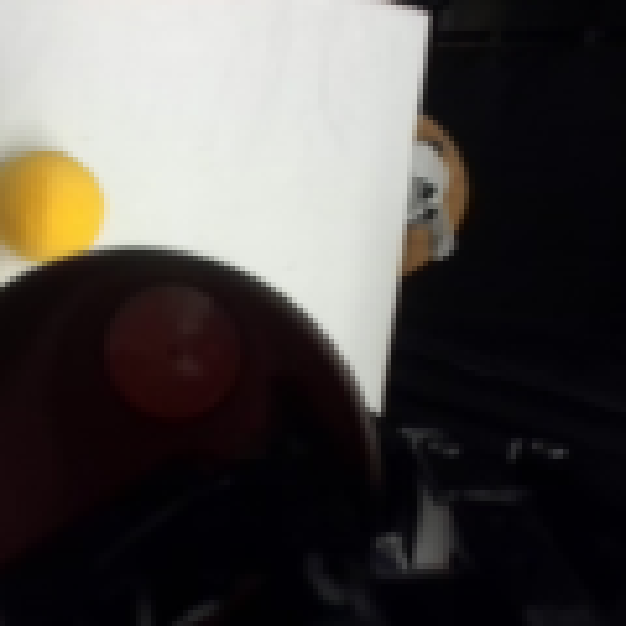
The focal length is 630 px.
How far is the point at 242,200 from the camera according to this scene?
0.539 m

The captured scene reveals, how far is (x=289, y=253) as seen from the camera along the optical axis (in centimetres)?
60.6

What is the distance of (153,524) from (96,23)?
1.281ft

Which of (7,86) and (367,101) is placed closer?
(7,86)

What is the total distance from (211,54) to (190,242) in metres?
0.144

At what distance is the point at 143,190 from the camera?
17.79 inches

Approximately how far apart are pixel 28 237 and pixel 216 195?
0.197 metres

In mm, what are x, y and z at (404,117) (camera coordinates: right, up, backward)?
(96, 215, -724)

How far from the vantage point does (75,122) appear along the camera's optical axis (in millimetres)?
396

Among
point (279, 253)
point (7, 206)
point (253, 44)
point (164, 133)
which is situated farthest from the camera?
point (279, 253)

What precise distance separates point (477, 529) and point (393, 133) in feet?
2.165

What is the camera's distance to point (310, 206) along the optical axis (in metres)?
0.618

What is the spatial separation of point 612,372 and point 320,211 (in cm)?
88.5

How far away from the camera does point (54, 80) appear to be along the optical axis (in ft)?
1.243

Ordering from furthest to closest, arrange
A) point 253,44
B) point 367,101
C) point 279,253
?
point 367,101
point 279,253
point 253,44

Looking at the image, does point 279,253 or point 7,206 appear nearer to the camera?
point 7,206

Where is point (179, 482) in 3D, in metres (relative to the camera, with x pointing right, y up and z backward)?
(-0.023, -0.029, -0.105)

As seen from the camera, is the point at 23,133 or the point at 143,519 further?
the point at 23,133

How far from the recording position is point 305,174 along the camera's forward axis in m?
0.601

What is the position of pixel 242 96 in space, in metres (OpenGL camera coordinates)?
(-0.059, 0.177, -0.515)

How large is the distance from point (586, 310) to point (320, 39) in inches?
36.58

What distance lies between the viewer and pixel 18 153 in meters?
0.368

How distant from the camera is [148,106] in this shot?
0.441m
